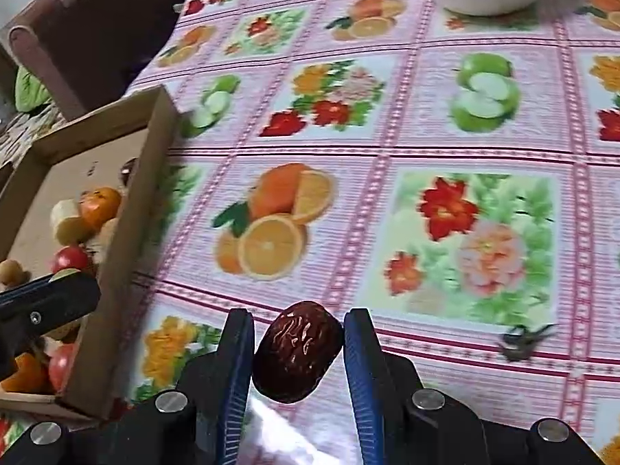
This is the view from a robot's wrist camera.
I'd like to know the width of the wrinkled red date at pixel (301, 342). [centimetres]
2.1 centimetres
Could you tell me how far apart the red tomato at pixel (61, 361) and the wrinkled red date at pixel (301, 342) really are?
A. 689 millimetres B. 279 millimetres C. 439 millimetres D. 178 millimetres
D
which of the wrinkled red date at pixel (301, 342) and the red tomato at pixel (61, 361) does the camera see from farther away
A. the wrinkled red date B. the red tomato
B
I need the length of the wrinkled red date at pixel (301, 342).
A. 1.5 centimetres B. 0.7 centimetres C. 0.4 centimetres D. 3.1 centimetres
D
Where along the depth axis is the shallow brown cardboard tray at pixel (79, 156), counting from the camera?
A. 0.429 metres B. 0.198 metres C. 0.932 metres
A
